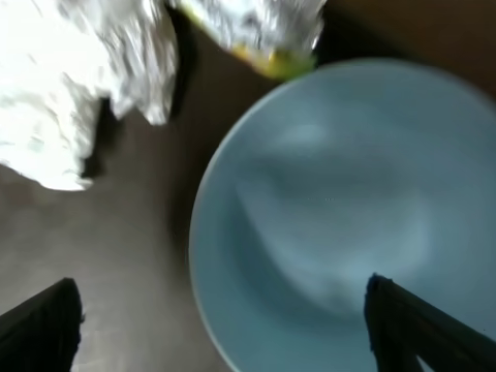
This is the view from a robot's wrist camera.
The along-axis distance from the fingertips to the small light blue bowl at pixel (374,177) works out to 0.071 meters.
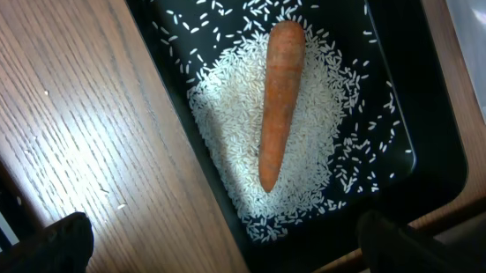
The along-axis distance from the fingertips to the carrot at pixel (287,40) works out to 0.137 meters.
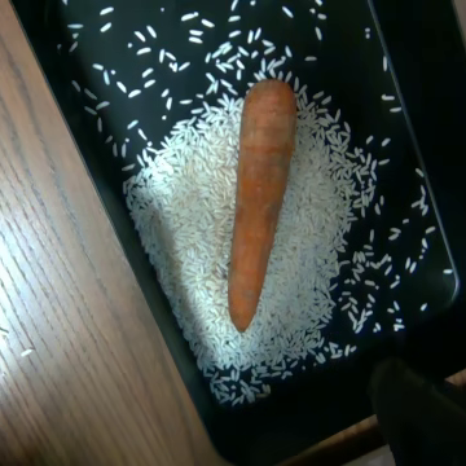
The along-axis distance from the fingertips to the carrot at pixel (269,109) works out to 0.137 meters.
